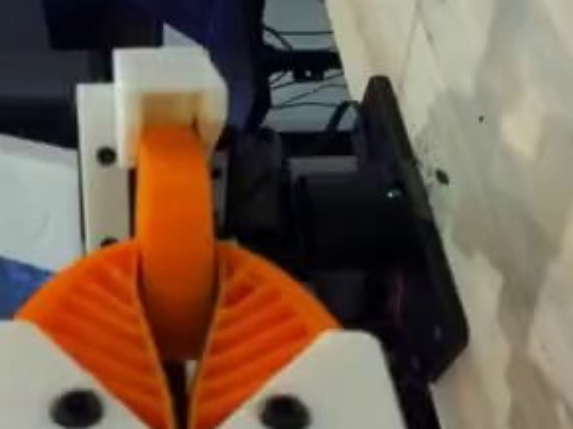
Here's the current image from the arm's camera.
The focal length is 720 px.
Operator: Of the spot at pixel (436,333) and the spot at pixel (509,73), which one is farther from the camera?
Robot: the spot at pixel (436,333)
Operator: What distance is the spot at pixel (514,136) from the camera at?
Robot: about 35.6cm
Operator: The spot at pixel (388,126) and the spot at pixel (321,361): distance?
Robot: about 36.8cm
Operator: Need the closer of the spot at pixel (447,209) and the spot at pixel (321,361) to the camera.
Robot: the spot at pixel (321,361)
Operator: Give the 3D distance separating the spot at pixel (505,355) and the spot at pixel (436,333).
Robot: about 5.6cm
Operator: Report the depth value at the spot at pixel (388,126).
Robot: about 48.4cm
Operator: What's the camera depth reading for the spot at pixel (505,355)?
Robot: about 37.0cm
Operator: Say how far the spot at pixel (447,209) is from the spot at pixel (509,73).
Robot: about 9.4cm
